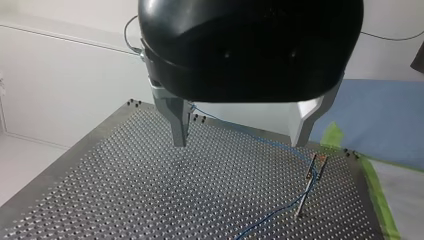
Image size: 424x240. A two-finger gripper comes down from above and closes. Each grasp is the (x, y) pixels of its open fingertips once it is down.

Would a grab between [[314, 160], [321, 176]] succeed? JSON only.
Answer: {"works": true}

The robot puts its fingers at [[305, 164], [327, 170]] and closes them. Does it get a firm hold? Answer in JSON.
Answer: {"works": true}

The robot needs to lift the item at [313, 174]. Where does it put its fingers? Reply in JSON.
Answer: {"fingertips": [[303, 162], [329, 169]]}

